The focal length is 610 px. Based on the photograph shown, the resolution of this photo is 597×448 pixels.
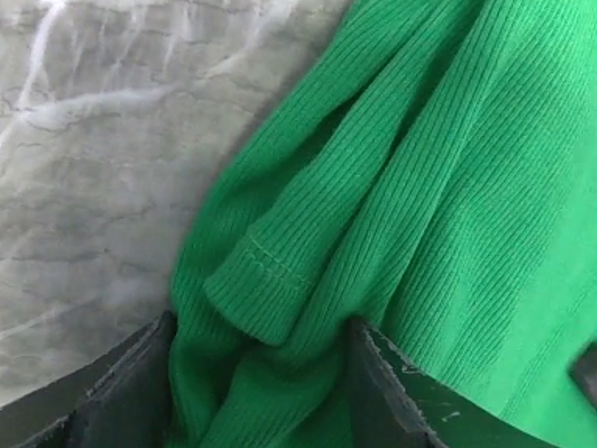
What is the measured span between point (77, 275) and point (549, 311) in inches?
4.99

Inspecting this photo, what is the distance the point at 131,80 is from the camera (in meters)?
0.127

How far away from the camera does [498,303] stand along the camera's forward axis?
0.153 meters

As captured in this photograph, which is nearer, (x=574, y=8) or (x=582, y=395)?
(x=574, y=8)

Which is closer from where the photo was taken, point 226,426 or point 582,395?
point 226,426

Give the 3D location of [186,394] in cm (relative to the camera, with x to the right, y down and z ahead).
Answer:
(-2.7, 4.0, 14.1)

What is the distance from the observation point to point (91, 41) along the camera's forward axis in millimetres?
121

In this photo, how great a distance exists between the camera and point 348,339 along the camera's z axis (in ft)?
0.453

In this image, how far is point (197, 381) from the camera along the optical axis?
0.143m

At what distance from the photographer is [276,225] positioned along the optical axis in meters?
0.133

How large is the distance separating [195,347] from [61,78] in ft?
0.215

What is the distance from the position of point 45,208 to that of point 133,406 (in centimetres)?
4.7

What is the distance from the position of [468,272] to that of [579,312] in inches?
2.47

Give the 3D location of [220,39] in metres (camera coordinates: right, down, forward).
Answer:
(-0.017, -0.040, 0.134)

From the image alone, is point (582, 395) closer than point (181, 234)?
No

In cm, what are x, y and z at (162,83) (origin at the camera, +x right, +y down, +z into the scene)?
(-2.9, -3.0, 13.1)

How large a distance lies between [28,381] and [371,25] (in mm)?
113

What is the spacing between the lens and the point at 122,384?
10.2 centimetres

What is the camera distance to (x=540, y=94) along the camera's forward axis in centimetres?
14.2

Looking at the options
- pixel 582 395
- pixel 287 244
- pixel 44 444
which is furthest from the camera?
pixel 582 395

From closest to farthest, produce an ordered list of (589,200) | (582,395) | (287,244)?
(287,244), (589,200), (582,395)

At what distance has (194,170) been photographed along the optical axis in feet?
0.461
